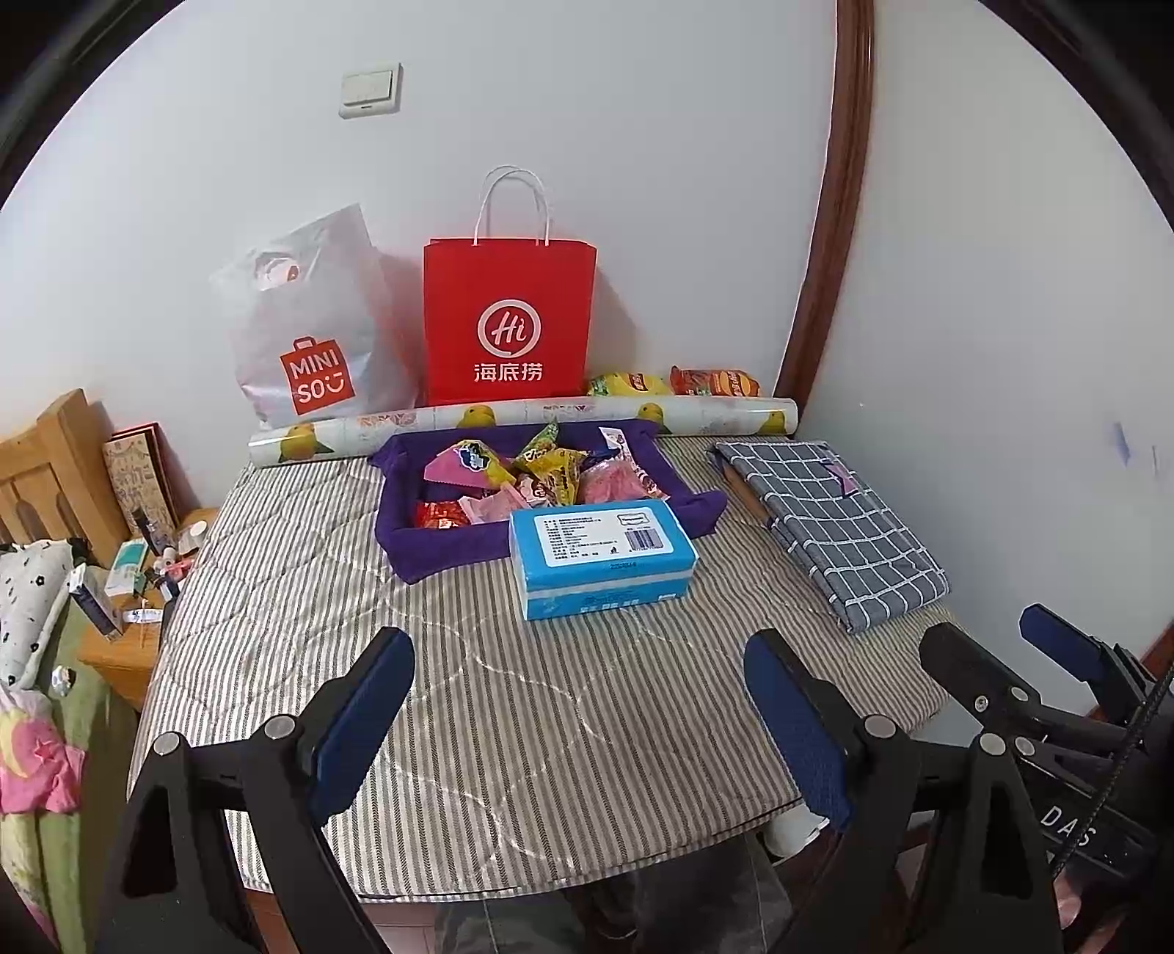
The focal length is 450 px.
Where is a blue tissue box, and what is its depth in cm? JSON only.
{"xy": [585, 558], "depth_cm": 37.6}
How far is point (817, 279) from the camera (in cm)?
69.7
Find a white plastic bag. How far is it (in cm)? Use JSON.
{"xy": [307, 299], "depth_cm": 42.5}
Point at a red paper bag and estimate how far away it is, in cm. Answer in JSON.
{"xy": [507, 306], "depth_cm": 54.5}
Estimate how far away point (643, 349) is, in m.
0.762
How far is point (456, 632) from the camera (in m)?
0.368
